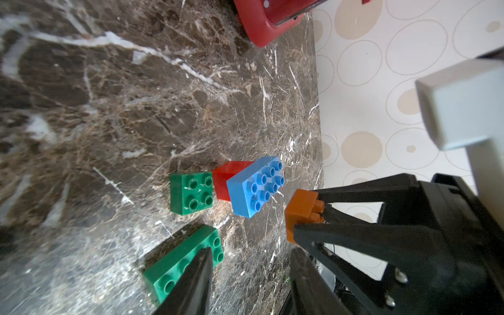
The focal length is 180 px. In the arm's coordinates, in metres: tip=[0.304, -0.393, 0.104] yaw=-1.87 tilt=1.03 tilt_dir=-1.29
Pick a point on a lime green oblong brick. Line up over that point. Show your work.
Lime green oblong brick: at (161, 276)
Where the gripper would land: (161, 222)
Offset right in the picture ≈ -0.009 m
Offset up in the picture ≈ -0.031 m
Picture right, in the arm's axes = (cos(yaw), sin(yaw)) = (cos(-1.87), sin(-1.87)) = (-0.295, -0.956)
Picture up, in the arm's axes = (-sin(yaw), cos(yaw)) = (0.956, -0.295)
Move = offset right × picture right + offset up × picture up = -0.009 × (-0.295, -0.956) + (-0.031) × (0.956, -0.295) = (-0.027, 0.018) m
Goal = tip + move = (0.304, -0.393) + (-0.027, 0.018) = (0.277, -0.375) m
Length of the move = √((-0.027)² + 0.018²) = 0.032 m
Lined up before the move (within 0.02 m)? 0.032 ≥ 0.02, so no
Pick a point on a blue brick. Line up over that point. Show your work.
Blue brick: at (252, 186)
Where the gripper would land: (161, 222)
Offset right in the picture ≈ 0.048 m
Offset up in the picture ≈ 0.027 m
Picture right, in the arm's axes = (cos(yaw), sin(yaw)) = (cos(-1.87), sin(-1.87)) = (-0.295, -0.956)
Picture up, in the arm's axes = (-sin(yaw), cos(yaw)) = (0.956, -0.295)
Move = offset right × picture right + offset up × picture up = 0.048 × (-0.295, -0.956) + 0.027 × (0.956, -0.295) = (0.012, -0.054) m
Goal = tip + move = (0.304, -0.393) + (0.012, -0.054) = (0.316, -0.447) m
Length of the move = √(0.012² + (-0.054)²) = 0.055 m
Lined up before the move (within 0.02 m)? 0.055 ≥ 0.02, so no
